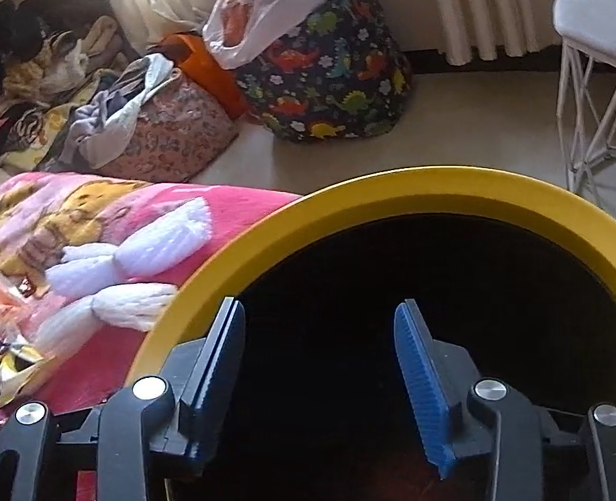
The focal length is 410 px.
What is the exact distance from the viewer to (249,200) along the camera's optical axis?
0.351 metres

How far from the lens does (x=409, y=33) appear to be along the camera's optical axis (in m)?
1.204

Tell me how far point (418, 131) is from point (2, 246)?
3.574ft

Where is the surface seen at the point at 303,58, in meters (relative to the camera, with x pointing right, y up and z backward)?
(-0.013, 0.508, -1.017)

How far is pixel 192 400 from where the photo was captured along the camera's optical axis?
0.080 metres

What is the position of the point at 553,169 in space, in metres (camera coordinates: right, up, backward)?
(0.593, 0.182, -0.854)

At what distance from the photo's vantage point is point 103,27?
150.6cm

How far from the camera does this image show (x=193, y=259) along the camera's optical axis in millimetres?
306

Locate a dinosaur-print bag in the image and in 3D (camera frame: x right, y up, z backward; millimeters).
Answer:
[330, 83], at (60, 461, -1074)

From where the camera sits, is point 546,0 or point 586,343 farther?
point 546,0

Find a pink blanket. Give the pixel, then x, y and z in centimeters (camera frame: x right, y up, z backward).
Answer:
[68,204], at (-31.0, 5.3, -46.5)

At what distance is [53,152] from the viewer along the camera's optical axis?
145.6 centimetres

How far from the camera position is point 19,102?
1367 mm

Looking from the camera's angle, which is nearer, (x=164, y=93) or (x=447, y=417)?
(x=447, y=417)

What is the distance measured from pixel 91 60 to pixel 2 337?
167.9cm

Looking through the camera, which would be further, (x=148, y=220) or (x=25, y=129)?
(x=25, y=129)

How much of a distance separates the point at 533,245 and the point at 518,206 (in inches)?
0.90

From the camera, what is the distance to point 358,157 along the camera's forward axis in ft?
3.902

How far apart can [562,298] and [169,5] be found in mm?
1803
